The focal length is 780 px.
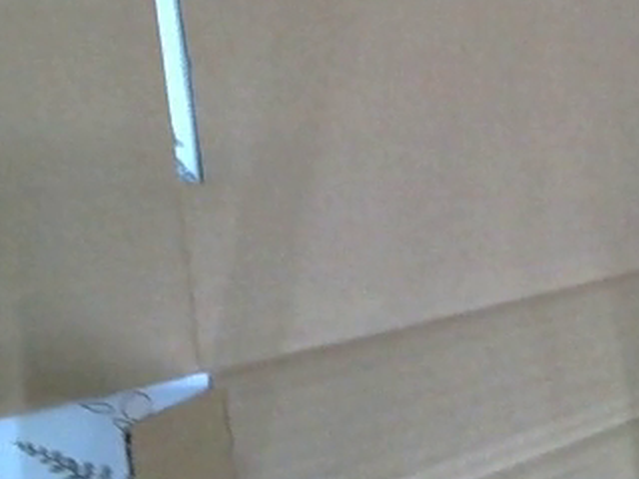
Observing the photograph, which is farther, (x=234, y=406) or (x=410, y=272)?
(x=410, y=272)

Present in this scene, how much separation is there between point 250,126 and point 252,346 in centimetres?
6.1

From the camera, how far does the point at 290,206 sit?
22.4cm

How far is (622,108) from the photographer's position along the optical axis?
0.293 metres

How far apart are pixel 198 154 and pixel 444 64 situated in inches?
3.62

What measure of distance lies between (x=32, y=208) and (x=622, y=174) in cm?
21.0

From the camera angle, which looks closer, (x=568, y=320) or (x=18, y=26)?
(x=18, y=26)

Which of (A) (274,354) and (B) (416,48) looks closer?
(A) (274,354)

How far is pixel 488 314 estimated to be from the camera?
0.254 metres

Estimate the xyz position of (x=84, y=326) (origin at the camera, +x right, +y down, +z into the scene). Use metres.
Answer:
(-0.057, 0.021, 0.196)

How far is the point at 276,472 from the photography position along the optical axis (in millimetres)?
217

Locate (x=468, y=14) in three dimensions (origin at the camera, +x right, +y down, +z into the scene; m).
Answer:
(0.051, -0.077, 0.260)

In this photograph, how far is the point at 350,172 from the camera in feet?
0.767

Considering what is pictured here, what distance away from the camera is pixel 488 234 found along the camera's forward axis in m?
0.257

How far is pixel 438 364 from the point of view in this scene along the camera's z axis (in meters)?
0.244

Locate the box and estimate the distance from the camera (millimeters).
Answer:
(476, 102), 259 millimeters

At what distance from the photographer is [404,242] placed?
0.241 metres

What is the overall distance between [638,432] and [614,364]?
0.027 metres
